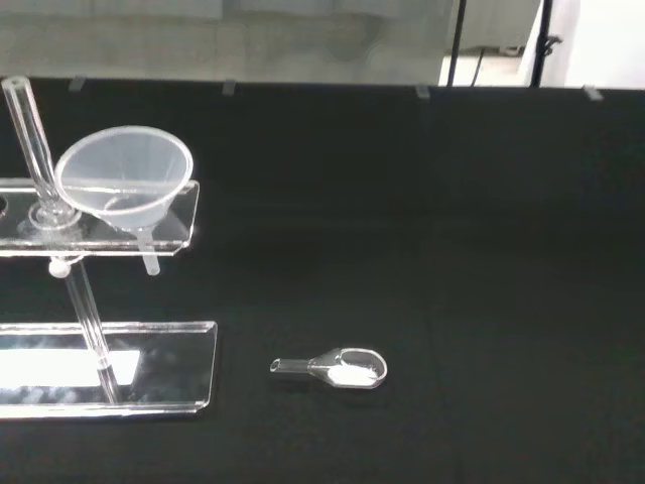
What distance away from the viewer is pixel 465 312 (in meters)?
0.64

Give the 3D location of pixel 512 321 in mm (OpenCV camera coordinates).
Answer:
(193, 80, 636)

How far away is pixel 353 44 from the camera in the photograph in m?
1.34

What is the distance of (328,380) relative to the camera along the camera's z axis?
0.56 metres

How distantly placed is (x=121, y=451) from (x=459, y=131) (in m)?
0.64

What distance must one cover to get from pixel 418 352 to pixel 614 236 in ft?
1.05

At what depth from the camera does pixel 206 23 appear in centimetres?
128.7

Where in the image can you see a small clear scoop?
(335, 368)

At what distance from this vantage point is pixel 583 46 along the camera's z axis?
1332 mm

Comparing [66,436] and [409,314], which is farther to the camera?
[409,314]

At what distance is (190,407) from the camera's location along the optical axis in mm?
539

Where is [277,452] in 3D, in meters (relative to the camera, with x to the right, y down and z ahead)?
(-0.039, 0.173, 0.512)

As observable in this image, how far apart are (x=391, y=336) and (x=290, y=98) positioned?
19.36 inches

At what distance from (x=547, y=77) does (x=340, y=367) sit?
1073 millimetres

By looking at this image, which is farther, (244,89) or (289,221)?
(244,89)

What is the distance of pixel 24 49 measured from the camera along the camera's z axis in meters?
1.30

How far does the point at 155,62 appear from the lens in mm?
1339

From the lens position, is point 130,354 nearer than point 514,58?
Yes
